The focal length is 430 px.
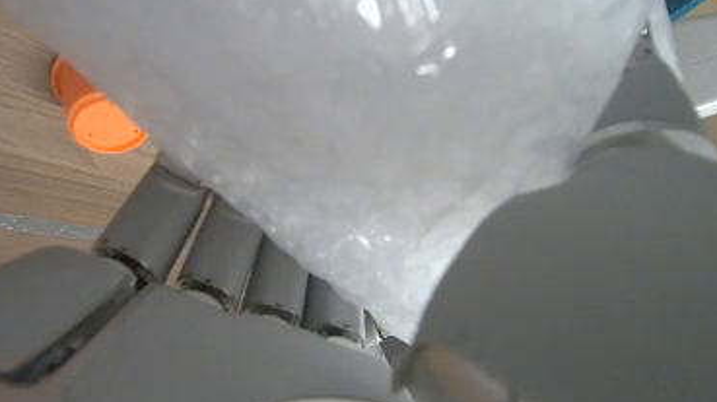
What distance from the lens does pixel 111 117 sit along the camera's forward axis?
0.23 meters

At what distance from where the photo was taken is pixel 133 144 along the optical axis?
0.26 metres

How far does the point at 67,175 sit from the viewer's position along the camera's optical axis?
0.30 metres

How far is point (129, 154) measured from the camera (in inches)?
12.37

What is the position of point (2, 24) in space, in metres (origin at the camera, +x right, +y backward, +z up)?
(-0.186, -0.205, 0.086)

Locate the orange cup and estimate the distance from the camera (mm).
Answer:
[92, 115], 228 mm

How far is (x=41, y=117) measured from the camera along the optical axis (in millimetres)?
255

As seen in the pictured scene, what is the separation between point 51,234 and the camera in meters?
0.34

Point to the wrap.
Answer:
[315, 28]

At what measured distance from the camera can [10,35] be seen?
8.32 inches

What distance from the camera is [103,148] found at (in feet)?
0.81
